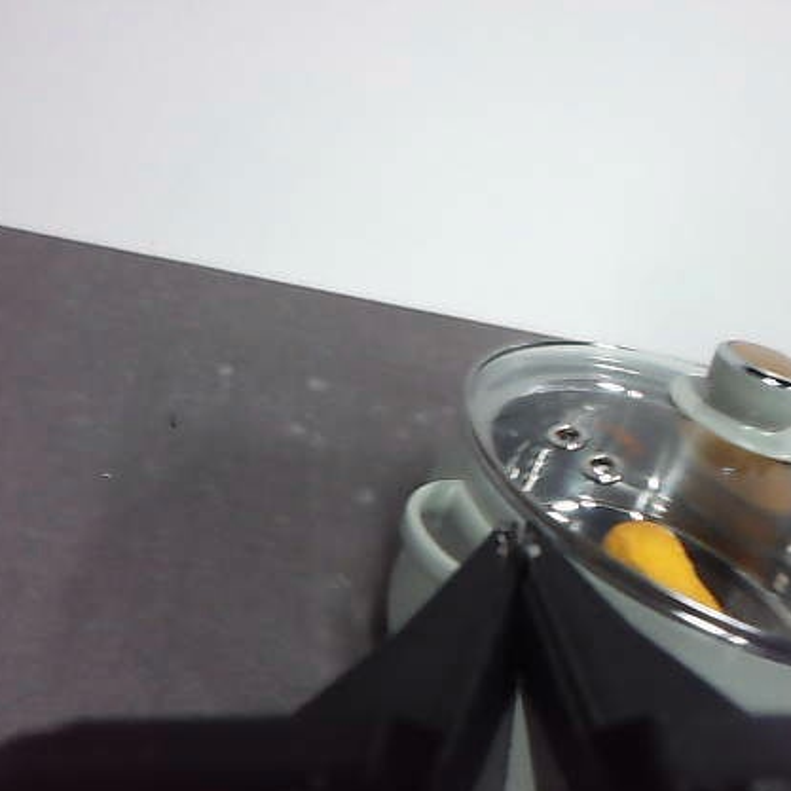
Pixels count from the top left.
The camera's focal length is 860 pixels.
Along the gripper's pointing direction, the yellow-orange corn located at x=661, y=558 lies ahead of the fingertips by 22.6 cm.
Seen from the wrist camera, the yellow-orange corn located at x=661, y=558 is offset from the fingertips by 6.6 cm right.
